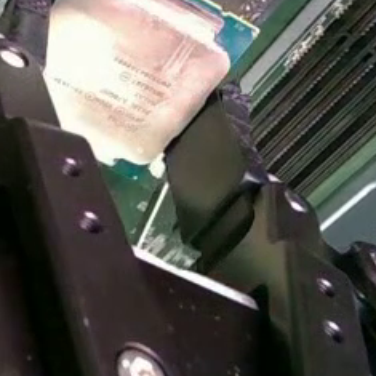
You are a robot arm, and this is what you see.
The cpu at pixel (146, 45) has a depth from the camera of 5.5 inches.
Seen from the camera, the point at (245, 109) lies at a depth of 6.0 inches.
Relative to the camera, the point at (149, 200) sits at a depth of 9.2 inches.
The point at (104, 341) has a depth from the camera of 2.5 inches.
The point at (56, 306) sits 2.6 inches from the camera.
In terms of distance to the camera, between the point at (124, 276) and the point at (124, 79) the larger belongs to the point at (124, 79).
